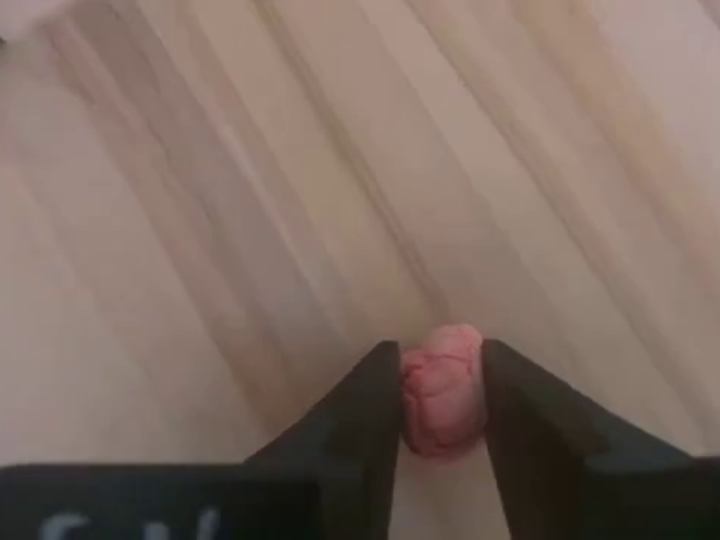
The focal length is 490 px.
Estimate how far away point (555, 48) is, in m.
0.12
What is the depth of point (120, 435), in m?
0.12
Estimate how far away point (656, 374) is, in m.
0.11
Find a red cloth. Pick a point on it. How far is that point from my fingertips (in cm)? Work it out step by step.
Where the fingertips would meet: pixel (443, 357), depth ~ 10.9 cm
Red cloth: pixel (446, 411), depth ~ 9.6 cm
Ahead = object depth - fingertip depth = 9.6 - 10.9 = -1.3 cm
Right of the fingertips ~ -0.1 cm
Down from the fingertips ~ 0.9 cm
Total distance = sqrt(ahead**2 + right**2 + down**2) = sqrt((-1.3)**2 + (-0.1)**2 + 0.9**2) = 1.6 cm
